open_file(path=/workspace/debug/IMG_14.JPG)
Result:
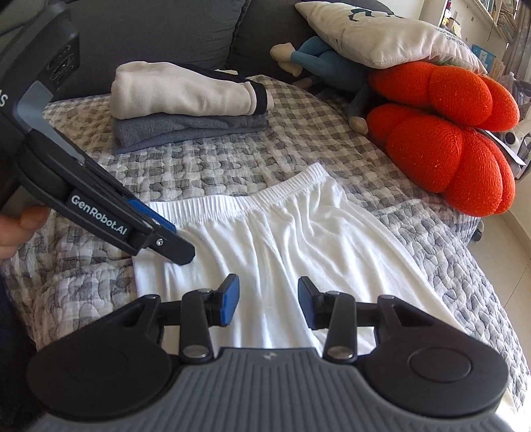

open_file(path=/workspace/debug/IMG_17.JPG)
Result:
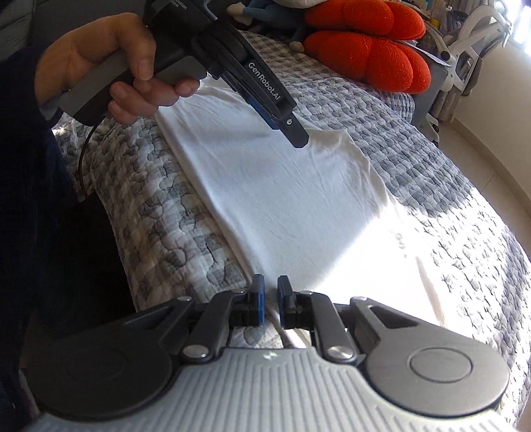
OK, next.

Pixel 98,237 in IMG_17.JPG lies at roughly 10.1 inches from the camera.
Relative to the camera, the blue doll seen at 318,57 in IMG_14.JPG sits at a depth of 19.8 inches.
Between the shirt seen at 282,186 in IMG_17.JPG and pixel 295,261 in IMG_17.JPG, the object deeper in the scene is the shirt seen at 282,186 in IMG_17.JPG.
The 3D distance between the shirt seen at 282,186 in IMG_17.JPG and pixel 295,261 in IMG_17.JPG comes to 3.1 inches.
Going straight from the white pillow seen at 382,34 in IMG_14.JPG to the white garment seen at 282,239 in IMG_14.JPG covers 16.7 inches.
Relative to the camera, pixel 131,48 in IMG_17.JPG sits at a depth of 4.8 inches.
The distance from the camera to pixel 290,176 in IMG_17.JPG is 9.4 inches.
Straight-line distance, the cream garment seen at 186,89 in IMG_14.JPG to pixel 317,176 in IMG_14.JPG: 8.0 inches.
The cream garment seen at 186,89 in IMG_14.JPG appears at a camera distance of 10.9 inches.
